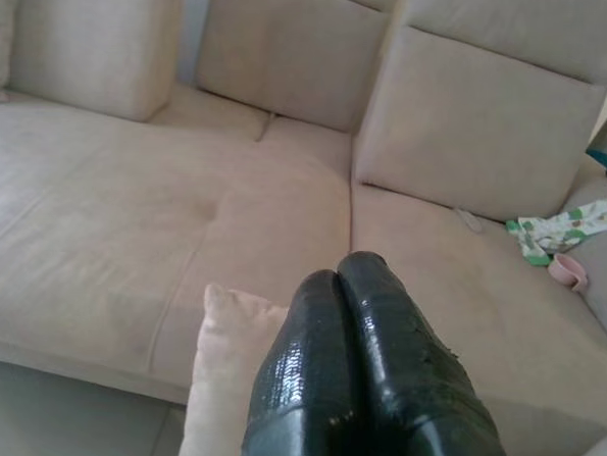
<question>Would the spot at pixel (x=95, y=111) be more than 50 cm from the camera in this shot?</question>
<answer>Yep</answer>
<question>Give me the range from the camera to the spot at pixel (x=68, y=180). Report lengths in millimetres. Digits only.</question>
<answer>788</answer>
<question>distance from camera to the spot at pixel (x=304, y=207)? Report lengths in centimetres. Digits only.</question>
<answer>92</answer>
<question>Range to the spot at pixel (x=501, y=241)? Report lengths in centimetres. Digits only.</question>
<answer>103</answer>
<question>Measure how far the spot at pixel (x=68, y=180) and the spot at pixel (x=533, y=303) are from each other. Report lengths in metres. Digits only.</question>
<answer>0.97</answer>
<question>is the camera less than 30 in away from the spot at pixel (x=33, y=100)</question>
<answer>Nope</answer>
